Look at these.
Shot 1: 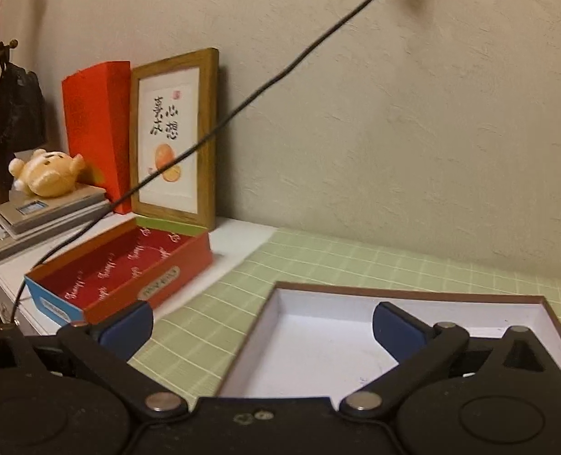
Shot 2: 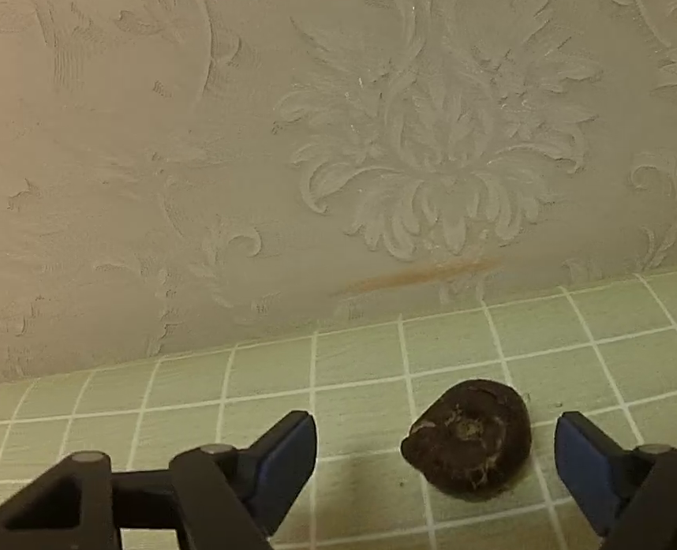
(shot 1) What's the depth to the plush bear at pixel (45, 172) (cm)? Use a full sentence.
The z-distance from the camera to the plush bear at pixel (45, 172) is 65.5 centimetres.
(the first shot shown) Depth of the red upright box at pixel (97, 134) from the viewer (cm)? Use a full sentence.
From where the picture was taken, the red upright box at pixel (97, 134) is about 70.6 centimetres away.
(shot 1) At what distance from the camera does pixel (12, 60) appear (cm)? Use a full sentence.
The camera sees pixel (12, 60) at a depth of 107.5 centimetres.
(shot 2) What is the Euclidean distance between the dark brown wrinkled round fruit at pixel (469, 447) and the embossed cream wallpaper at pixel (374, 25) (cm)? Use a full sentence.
The Euclidean distance from the dark brown wrinkled round fruit at pixel (469, 447) to the embossed cream wallpaper at pixel (374, 25) measures 16.1 centimetres.
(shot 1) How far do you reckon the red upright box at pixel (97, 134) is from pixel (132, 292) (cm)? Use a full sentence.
The segment joining the red upright box at pixel (97, 134) and pixel (132, 292) has a length of 51.8 centimetres.
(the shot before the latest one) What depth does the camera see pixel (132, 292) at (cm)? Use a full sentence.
The distance from the camera to pixel (132, 292) is 37.2 centimetres.
